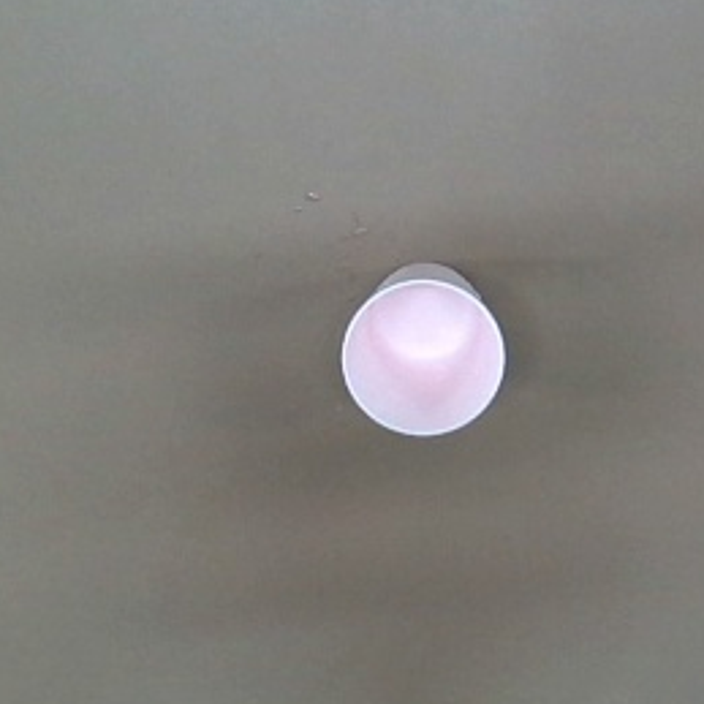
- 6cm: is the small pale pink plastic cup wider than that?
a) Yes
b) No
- a) Yes
